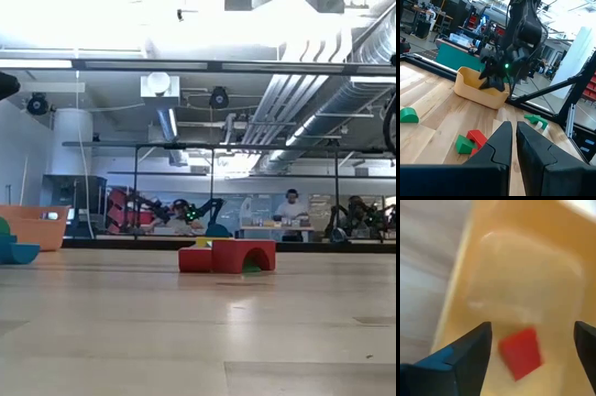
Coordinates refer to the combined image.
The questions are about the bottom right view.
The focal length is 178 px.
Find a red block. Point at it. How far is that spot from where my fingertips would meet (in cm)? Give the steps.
Where the fingertips would meet: pixel (535, 328), depth ~ 10.9 cm
Red block: pixel (519, 352), depth ~ 15.6 cm
Forward = object depth - fingertip depth = 15.6 - 10.9 = 4.7 cm
Right of the fingertips ~ -1.0 cm
Down from the fingertips ~ 2.9 cm
Straight-line distance = sqrt(forward**2 + right**2 + down**2) = sqrt(4.7**2 + (-1.0)**2 + 2.9**2) = 5.6 cm
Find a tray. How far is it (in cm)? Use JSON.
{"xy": [559, 281], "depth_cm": 17.8}
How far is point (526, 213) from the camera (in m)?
0.153
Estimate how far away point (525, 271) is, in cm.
16.7
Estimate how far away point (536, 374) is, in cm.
17.5
